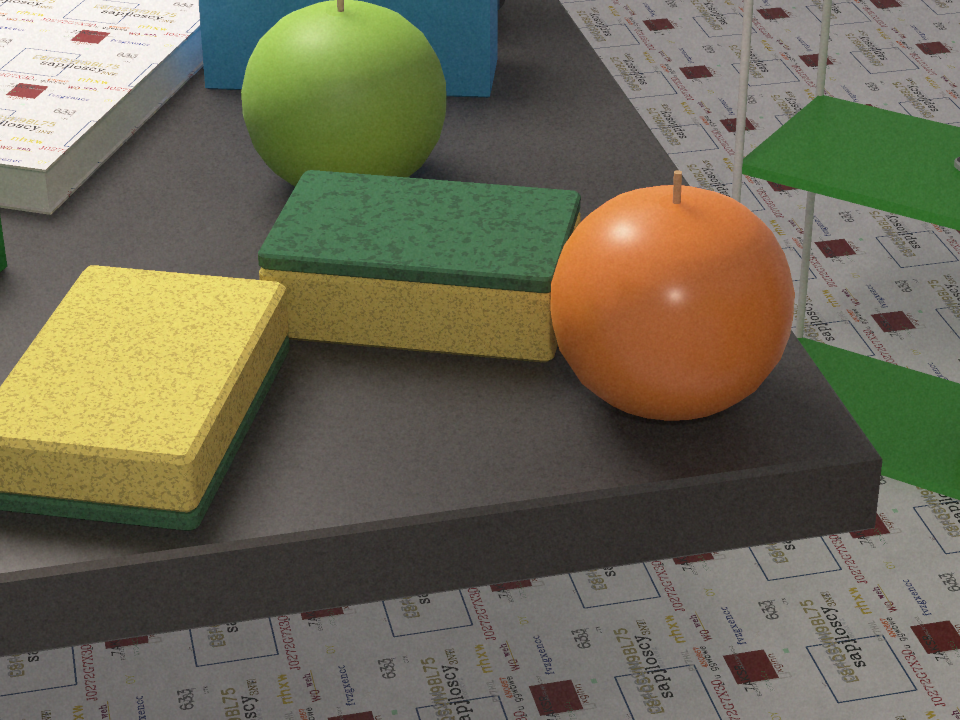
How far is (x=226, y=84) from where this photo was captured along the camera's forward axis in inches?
34.93

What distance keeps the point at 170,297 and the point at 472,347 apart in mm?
100

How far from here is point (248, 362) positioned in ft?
2.161

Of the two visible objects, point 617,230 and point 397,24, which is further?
point 397,24

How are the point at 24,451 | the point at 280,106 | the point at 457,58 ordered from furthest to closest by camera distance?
1. the point at 457,58
2. the point at 280,106
3. the point at 24,451

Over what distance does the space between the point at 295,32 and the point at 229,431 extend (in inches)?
7.43

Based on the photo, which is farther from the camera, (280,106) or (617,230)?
(280,106)

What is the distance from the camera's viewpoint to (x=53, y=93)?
842 mm

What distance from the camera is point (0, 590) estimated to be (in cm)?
60.6

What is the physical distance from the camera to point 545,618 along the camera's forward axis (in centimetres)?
189.6

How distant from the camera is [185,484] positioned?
61.2 cm

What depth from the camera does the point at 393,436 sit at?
0.664 m

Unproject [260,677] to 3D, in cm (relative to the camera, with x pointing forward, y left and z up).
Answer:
(182.9, 18.9, -27.4)

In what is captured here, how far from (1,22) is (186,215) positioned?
172 mm

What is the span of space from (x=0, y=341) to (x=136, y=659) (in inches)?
46.25

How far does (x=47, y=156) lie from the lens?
0.793 metres

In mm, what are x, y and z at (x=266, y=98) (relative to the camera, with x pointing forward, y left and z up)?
(769, 77, 95)

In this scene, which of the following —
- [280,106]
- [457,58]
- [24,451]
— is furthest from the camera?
[457,58]

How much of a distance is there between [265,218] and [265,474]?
0.169 meters

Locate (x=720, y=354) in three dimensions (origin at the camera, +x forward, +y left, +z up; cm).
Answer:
(63.3, -7.2, 0.2)

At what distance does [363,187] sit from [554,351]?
95mm

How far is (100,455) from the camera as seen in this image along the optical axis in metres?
0.612
